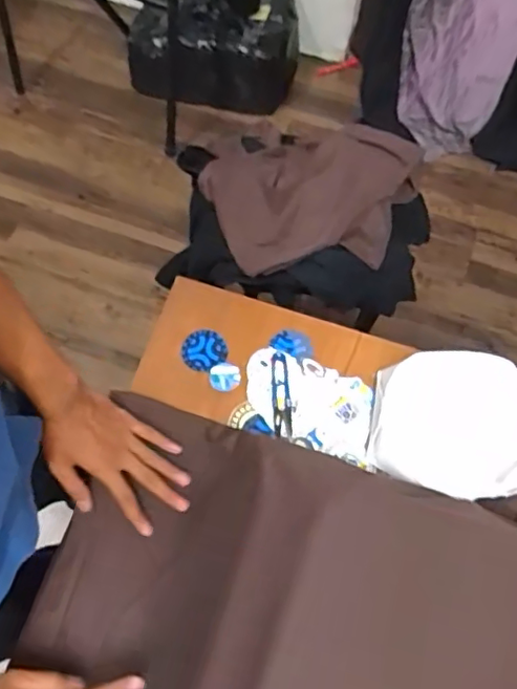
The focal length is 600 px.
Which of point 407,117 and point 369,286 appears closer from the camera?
point 369,286

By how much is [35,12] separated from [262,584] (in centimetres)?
215.8

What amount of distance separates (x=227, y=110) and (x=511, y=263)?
3.151 ft

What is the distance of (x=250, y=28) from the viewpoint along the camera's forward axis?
1798 millimetres

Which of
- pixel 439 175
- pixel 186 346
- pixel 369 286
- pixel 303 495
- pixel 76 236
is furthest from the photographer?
pixel 439 175

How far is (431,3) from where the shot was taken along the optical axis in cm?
169.9

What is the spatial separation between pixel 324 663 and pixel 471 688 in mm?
125

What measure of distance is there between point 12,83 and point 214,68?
681 mm

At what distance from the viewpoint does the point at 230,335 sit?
75.2 cm

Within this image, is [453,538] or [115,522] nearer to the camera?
[453,538]

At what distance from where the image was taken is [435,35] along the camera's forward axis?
1697 mm

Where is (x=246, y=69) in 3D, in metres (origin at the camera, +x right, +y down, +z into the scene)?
(-0.036, -0.794, 1.781)

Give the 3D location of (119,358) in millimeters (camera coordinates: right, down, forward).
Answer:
(-385, 38, 1627)

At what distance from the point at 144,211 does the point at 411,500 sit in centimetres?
140.2

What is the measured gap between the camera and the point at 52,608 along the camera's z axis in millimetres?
609

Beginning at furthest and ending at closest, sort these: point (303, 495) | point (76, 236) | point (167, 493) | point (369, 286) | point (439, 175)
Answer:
point (439, 175) > point (76, 236) > point (369, 286) > point (167, 493) > point (303, 495)

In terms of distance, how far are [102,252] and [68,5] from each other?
92.6 cm

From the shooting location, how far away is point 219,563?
0.622m

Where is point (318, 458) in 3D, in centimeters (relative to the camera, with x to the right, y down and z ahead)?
(6.1, 11.8, 61.1)

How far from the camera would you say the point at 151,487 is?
65.5cm

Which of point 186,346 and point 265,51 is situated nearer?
point 186,346

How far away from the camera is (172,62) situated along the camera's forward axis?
183.8 cm

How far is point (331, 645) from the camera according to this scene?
21.49 inches
